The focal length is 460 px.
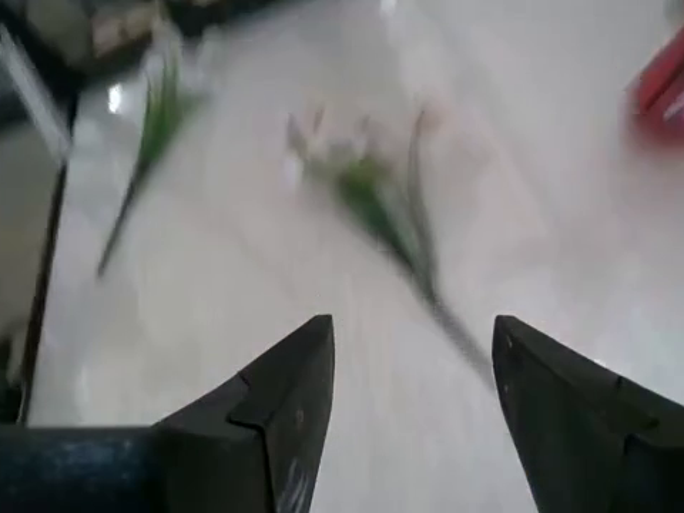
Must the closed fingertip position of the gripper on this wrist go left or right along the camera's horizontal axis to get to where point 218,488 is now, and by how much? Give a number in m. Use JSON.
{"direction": "left", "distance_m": 0.030}

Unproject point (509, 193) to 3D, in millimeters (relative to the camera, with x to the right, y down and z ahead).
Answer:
(130, -49, 349)

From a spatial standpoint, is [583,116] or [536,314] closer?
[536,314]

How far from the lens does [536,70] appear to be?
39.7 centimetres

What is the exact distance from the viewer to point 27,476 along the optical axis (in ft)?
0.121

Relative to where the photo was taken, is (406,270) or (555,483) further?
(406,270)

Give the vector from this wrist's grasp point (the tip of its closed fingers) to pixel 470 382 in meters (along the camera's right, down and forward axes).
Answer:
(0.066, 0.063, 0.187)

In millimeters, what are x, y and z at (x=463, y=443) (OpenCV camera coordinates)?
(76, 116, 279)

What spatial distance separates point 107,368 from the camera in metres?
0.408

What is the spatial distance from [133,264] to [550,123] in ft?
1.317

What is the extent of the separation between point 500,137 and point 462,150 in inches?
1.30

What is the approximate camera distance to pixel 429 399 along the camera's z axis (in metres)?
0.299

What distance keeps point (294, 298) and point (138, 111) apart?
0.367 m

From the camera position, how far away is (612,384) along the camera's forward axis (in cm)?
6.9

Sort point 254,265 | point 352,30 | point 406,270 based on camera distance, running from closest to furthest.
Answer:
1. point 406,270
2. point 254,265
3. point 352,30

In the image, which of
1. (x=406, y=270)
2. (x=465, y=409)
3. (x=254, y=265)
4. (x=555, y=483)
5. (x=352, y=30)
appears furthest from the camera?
(x=352, y=30)

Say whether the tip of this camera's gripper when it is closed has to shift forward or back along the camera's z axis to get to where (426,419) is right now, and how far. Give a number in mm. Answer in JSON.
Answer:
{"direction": "forward", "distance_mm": 186}

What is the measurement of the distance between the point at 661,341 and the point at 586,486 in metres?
0.255

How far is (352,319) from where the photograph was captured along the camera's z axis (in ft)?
1.137

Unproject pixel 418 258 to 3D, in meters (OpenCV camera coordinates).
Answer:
(0.059, 0.002, 0.350)

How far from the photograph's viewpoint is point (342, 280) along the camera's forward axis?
366mm

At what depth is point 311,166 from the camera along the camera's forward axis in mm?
390

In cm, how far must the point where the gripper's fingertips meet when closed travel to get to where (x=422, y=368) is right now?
21.3

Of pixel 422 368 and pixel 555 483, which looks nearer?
pixel 555 483

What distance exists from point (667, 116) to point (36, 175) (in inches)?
26.29

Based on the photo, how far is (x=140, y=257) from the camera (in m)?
0.459

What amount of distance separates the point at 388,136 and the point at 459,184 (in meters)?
0.090
